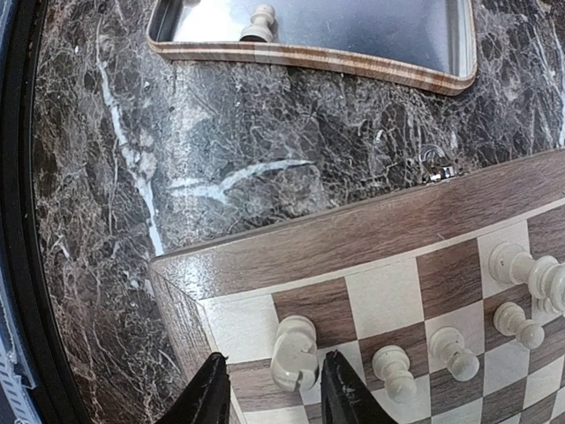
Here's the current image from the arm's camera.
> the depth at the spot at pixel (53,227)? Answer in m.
0.160 m.
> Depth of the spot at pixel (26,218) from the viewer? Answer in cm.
16.3 cm.
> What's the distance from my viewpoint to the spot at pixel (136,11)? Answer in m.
0.145 m.
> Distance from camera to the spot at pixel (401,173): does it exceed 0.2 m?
Nope.
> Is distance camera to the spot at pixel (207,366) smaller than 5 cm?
Nope.
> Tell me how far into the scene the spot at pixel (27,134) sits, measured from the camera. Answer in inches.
6.3 in.
